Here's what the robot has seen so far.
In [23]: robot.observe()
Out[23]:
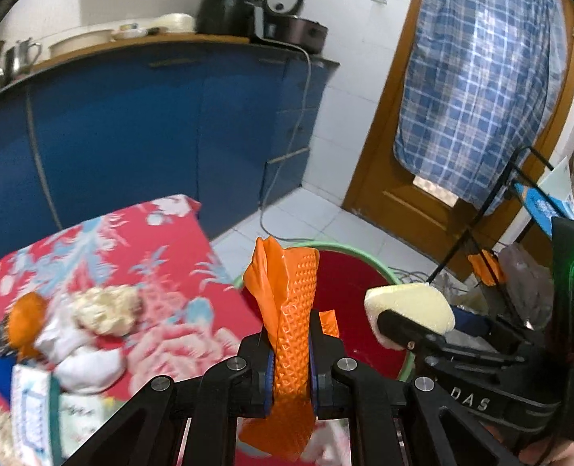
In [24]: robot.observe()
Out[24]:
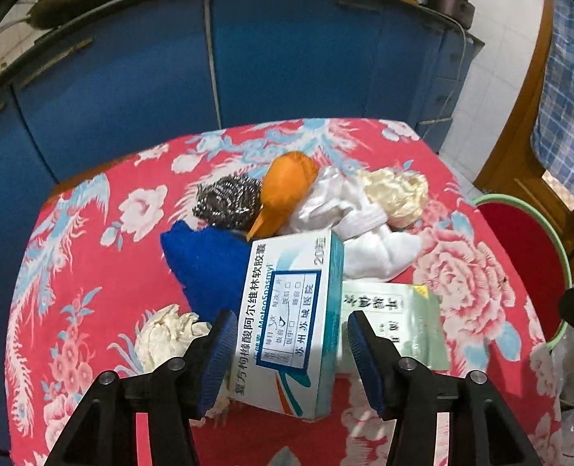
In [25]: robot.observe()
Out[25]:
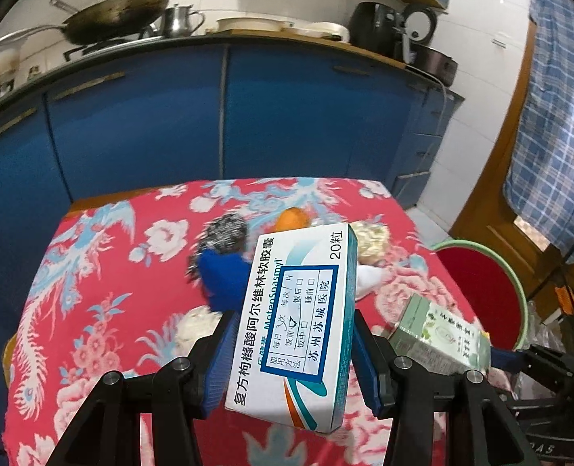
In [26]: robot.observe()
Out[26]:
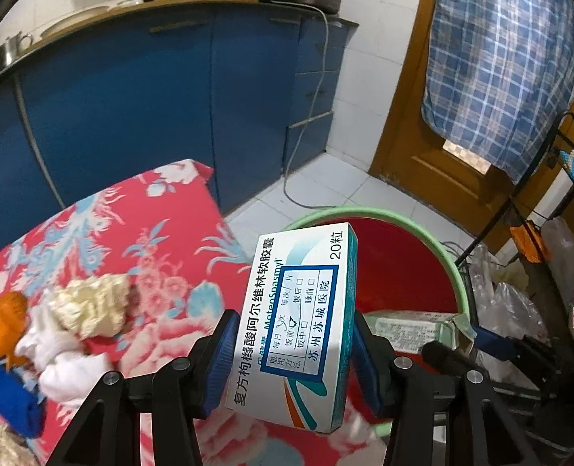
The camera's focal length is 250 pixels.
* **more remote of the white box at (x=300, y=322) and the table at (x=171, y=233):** the table
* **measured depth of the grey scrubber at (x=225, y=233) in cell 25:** 0.248m
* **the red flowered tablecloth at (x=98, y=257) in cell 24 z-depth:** 0.186m
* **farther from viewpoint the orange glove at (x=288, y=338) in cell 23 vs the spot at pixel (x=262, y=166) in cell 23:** the spot at pixel (x=262, y=166) in cell 23
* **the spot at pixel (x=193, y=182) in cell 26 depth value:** 0.266m
